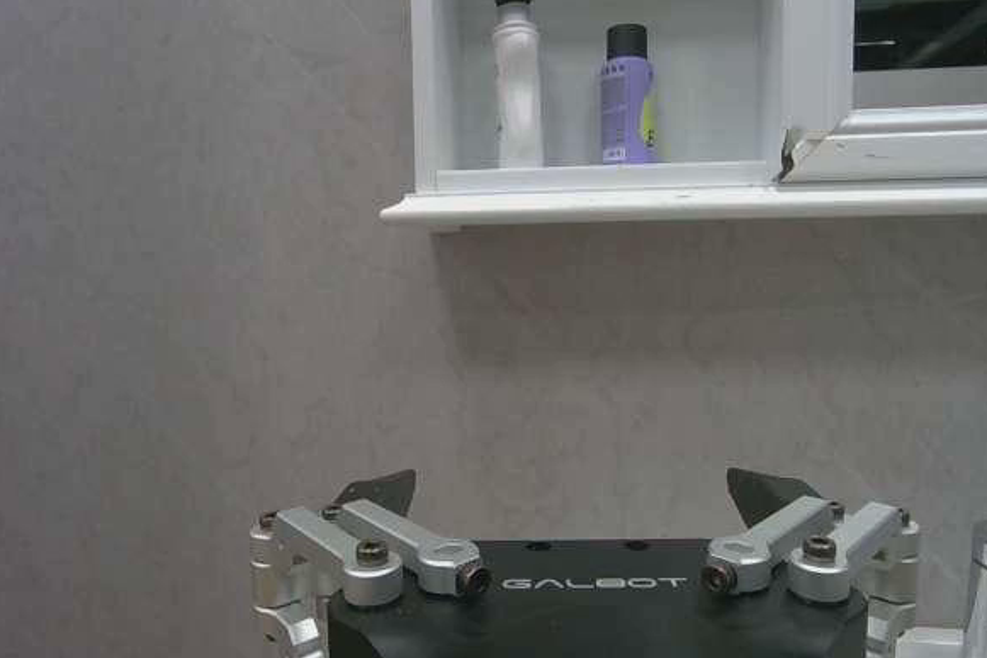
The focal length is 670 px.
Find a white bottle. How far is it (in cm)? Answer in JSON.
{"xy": [513, 34], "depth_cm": 53.9}
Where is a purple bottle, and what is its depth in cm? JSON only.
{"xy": [627, 77], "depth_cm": 54.6}
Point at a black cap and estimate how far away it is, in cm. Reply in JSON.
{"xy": [627, 39], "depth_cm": 54.8}
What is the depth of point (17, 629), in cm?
74.5
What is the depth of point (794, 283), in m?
0.594
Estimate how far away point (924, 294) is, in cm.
58.0
